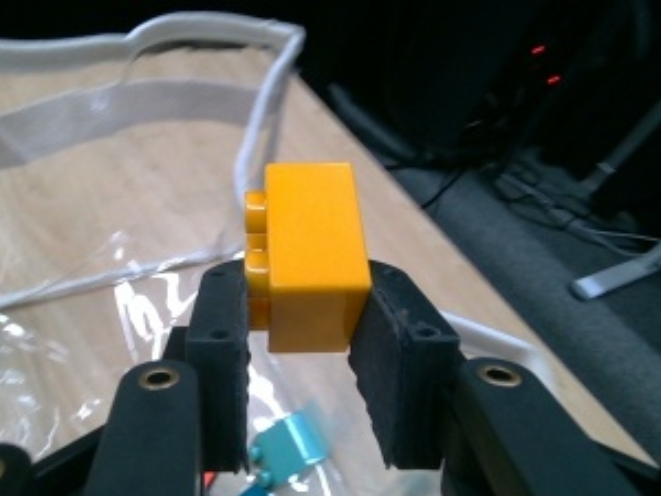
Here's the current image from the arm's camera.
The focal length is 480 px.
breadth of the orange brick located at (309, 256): 24mm
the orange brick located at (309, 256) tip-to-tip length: 44mm
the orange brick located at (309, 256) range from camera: 94mm
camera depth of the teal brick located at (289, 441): 282mm
